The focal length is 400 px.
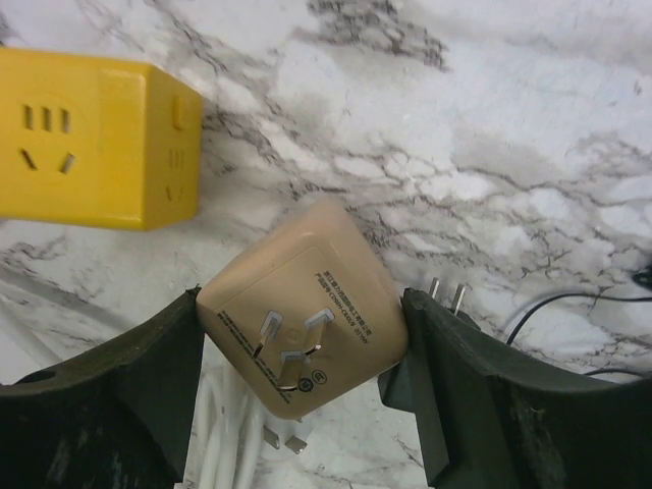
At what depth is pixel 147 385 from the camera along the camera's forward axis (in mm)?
92

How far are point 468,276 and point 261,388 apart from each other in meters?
0.12

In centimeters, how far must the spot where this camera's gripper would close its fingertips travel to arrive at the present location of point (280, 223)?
6.2

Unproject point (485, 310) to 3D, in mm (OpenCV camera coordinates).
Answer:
(81, 33, 207)

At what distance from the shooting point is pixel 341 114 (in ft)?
0.62

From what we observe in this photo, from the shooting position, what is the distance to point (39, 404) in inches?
2.28

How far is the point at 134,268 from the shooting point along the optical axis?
20.4 cm

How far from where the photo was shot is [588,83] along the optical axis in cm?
18.7

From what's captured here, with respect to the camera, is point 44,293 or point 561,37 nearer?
point 561,37

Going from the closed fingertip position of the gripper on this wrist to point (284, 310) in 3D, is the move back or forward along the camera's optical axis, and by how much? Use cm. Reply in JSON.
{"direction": "back", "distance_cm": 2.4}

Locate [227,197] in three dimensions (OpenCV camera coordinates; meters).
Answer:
(-0.050, -0.025, 0.198)

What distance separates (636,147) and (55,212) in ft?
0.83

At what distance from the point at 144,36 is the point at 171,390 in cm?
16.4

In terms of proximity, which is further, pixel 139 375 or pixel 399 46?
pixel 399 46

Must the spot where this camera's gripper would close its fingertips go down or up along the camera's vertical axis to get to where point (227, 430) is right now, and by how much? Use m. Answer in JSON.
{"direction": "down", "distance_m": 0.060}

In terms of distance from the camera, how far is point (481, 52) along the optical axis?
185mm

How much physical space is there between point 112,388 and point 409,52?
179 millimetres

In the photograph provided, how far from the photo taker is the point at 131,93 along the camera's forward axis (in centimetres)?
13.3

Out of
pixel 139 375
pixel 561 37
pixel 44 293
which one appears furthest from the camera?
pixel 44 293

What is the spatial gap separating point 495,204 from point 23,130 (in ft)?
0.65

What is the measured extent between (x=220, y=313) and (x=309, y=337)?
0.096ft

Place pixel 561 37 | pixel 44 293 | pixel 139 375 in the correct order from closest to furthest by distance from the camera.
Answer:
1. pixel 139 375
2. pixel 561 37
3. pixel 44 293

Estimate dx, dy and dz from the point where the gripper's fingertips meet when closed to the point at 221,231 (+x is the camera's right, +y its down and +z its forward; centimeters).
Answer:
(-4.8, -2.7, 5.2)

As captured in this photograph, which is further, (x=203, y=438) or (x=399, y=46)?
(x=203, y=438)

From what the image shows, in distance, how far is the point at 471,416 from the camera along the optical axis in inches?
3.43

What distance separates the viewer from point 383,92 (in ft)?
0.62

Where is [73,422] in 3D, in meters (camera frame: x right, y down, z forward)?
(-0.042, 0.029, 0.066)
